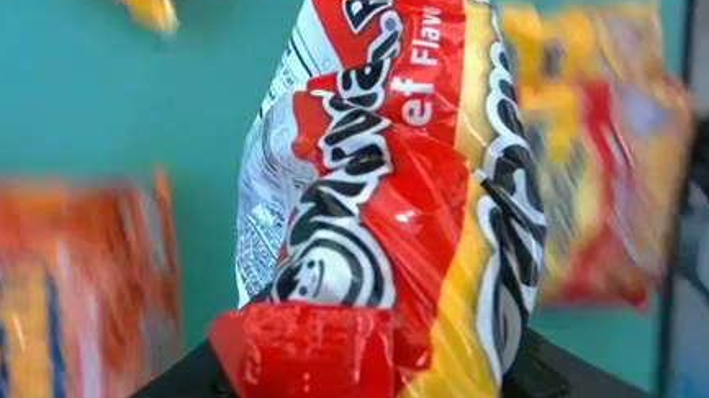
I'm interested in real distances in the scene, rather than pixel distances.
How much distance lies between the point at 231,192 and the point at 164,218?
36 mm

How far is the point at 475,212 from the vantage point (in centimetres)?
7.0

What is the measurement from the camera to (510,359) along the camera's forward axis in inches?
2.68

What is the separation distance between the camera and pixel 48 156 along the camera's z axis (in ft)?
0.708

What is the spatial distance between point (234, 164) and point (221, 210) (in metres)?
0.023

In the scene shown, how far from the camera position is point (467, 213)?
0.229 ft

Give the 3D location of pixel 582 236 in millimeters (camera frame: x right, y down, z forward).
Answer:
(115, 19, 279)

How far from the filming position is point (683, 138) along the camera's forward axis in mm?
282

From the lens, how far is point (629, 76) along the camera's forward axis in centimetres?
30.5

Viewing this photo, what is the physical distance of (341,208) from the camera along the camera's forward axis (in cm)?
6.9

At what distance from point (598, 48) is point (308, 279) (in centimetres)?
29.1

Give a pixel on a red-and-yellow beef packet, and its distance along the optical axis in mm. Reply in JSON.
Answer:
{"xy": [398, 195], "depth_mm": 69}

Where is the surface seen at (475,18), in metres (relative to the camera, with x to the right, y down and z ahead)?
(0.019, -0.028, 0.085)

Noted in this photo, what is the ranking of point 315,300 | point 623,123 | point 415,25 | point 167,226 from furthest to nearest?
point 623,123 > point 167,226 > point 415,25 > point 315,300

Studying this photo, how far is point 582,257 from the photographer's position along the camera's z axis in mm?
282

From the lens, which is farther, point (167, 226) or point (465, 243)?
point (167, 226)

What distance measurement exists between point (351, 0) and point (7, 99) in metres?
0.193

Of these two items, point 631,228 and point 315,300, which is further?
point 631,228
